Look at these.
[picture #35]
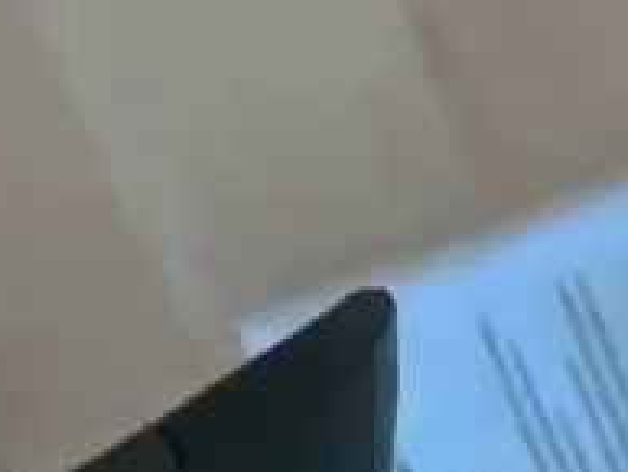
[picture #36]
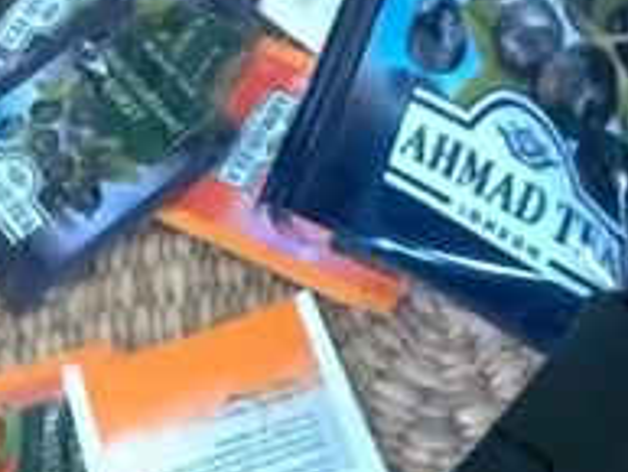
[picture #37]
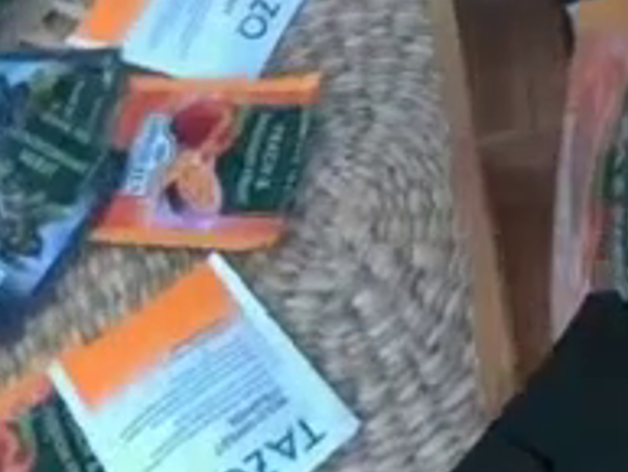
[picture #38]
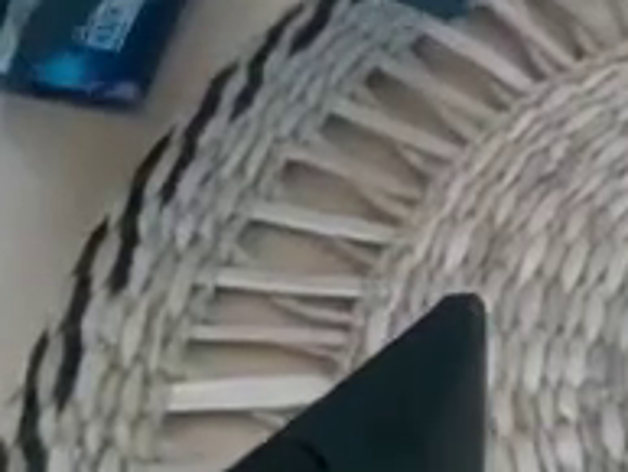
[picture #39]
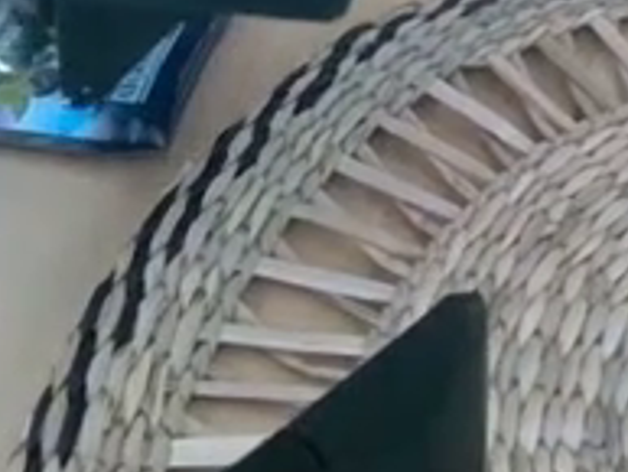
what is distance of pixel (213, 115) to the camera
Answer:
roughly 28.3 centimetres
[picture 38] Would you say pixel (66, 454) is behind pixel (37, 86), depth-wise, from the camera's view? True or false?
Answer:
false
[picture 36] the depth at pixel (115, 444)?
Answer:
roughly 26.8 centimetres
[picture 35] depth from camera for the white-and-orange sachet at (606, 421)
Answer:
roughly 14.3 centimetres
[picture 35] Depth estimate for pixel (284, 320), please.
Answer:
roughly 14.8 centimetres
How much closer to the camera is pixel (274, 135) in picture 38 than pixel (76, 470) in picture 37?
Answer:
9.1 centimetres
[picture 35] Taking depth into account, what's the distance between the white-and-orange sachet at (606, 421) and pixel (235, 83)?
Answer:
roughly 6.8 centimetres
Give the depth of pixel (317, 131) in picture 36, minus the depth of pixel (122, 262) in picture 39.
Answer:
-12.6 centimetres
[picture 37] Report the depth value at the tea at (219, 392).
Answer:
roughly 34.2 centimetres
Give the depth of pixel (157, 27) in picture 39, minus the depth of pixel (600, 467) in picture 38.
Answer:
8.5 centimetres
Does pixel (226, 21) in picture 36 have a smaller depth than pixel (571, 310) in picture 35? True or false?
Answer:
false
